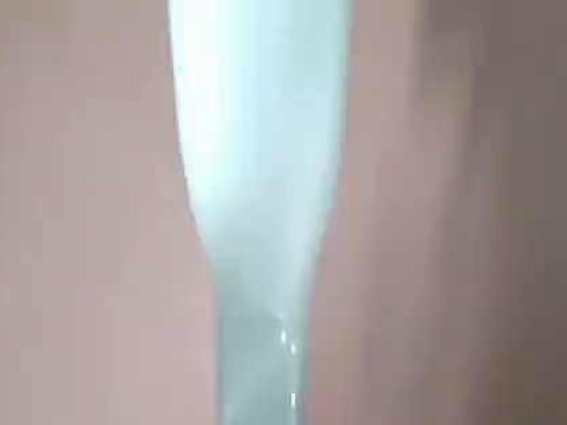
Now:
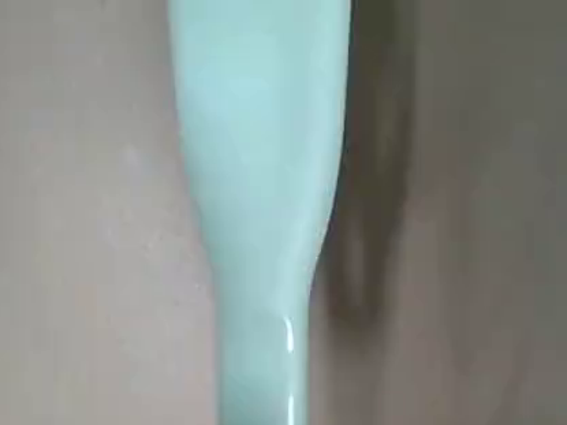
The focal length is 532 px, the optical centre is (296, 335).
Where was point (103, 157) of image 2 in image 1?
[77, 201]
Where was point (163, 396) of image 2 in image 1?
[88, 355]
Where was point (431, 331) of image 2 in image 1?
hidden
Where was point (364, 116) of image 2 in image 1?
hidden
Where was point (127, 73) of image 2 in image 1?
[98, 158]
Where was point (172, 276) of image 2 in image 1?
[105, 280]
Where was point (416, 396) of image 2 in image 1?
hidden
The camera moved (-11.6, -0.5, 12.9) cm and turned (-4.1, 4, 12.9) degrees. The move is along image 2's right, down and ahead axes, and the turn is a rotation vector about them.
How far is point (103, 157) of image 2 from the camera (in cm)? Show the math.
In image 1: (77, 201)
Lens distortion: small
Corrected for the turn = (77, 201) rotated by (4.1, -4, -12.9) degrees = (-2, 215)
Parallax in x = -2 - 103 = -105 px
Pixels from centre = -2 - 296 = -298 px
Depth = (focal length * move right - pixels from centre * move ahead) / parallax = (532 * (-11.6) - (-298) * 12.9) / (-105) = (-6171.2 - (-3844.2)) / (-105) = -2327 / (-105) = 22.2 cm
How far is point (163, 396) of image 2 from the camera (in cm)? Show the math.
In image 1: (88, 355)
Lens distortion: small
Corrected for the turn = (88, 355) rotated by (4.1, -4, -12.9) degrees = (51, 369)
Parallax in x = 51 - 163 = -112 px
Pixels from centre = 51 - 296 = -245 px
Depth = (focal length * move right - pixels from centre * move ahead) / parallax = (532 * (-11.6) - (-245) * 12.9) / (-112) = (-6171.2 - (-3160.5)) / (-112) = -3010.7 / (-112) = 26.9 cm
